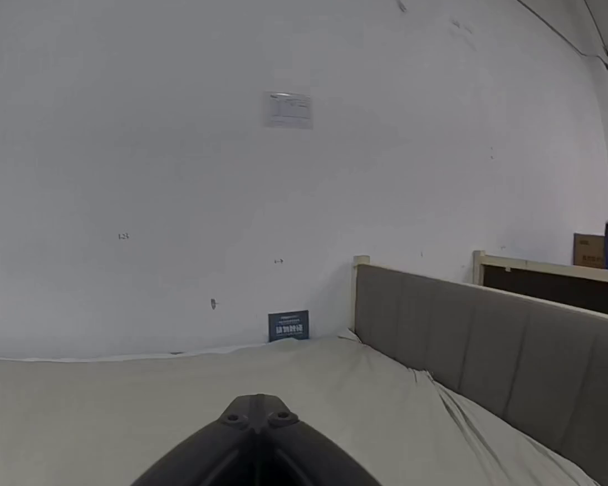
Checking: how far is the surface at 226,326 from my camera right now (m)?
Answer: 1.218m
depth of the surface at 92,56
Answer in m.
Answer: 0.984m
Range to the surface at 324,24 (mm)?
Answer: 1334mm
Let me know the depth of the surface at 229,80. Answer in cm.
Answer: 119.2cm
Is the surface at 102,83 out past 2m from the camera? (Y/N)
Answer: N
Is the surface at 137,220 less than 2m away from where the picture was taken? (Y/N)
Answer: Y
